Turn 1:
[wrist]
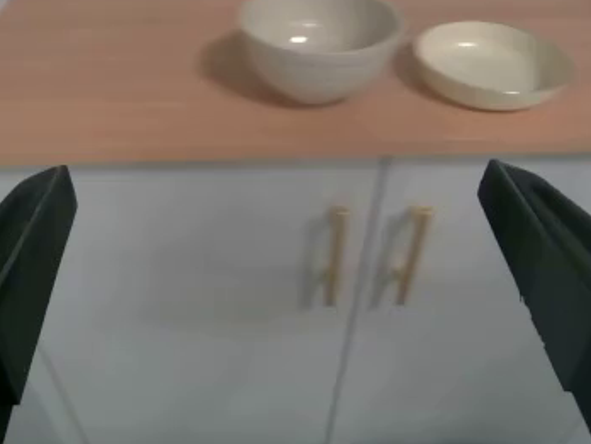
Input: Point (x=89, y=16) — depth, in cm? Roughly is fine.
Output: 61 cm.
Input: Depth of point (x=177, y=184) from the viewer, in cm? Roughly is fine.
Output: 49 cm.
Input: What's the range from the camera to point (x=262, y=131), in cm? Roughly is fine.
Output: 47 cm.
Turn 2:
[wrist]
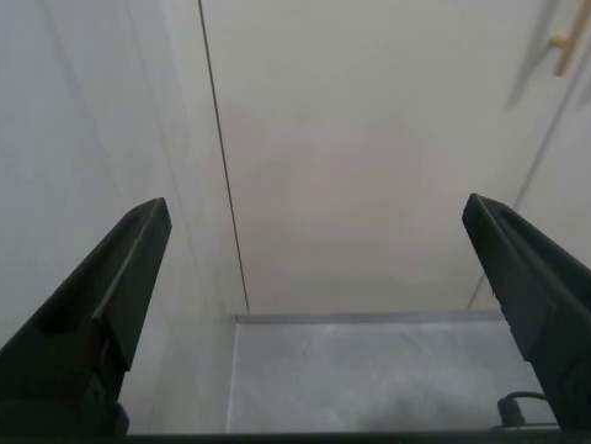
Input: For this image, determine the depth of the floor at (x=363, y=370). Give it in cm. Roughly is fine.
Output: 74 cm.
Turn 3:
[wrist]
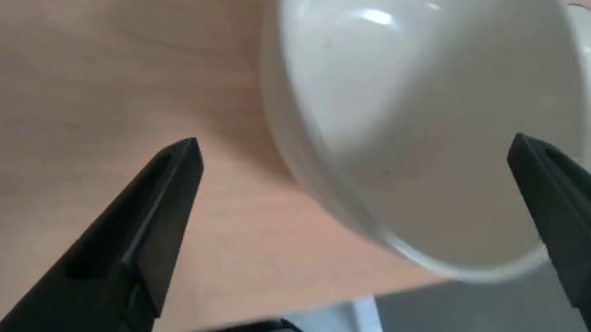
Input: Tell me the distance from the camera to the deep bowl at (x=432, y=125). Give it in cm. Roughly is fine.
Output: 18 cm.
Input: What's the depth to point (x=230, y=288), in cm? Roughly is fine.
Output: 15 cm.
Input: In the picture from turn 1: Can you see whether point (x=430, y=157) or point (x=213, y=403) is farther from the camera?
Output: Point (x=213, y=403).
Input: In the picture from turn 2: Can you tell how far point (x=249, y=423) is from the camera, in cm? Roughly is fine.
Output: 66 cm.
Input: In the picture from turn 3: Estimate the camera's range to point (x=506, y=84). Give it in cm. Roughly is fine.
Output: 17 cm.
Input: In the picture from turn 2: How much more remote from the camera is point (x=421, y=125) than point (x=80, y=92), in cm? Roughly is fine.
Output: 22 cm.
